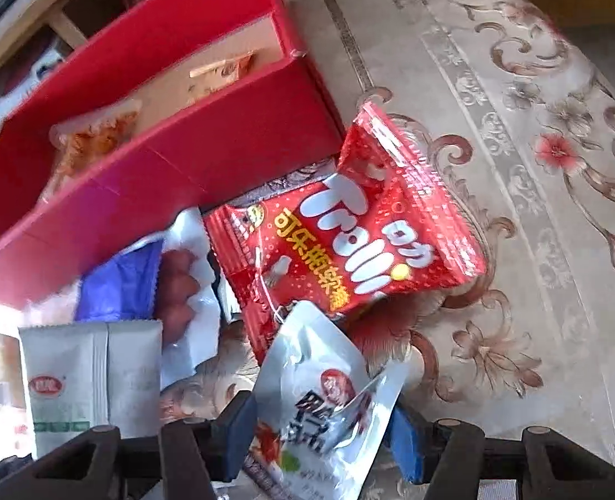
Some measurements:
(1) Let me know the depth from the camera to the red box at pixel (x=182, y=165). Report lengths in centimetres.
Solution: around 19.5 centimeters
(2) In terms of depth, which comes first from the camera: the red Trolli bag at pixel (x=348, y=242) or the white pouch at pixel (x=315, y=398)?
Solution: the white pouch
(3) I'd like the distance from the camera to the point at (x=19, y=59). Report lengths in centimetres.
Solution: around 38.4 centimeters
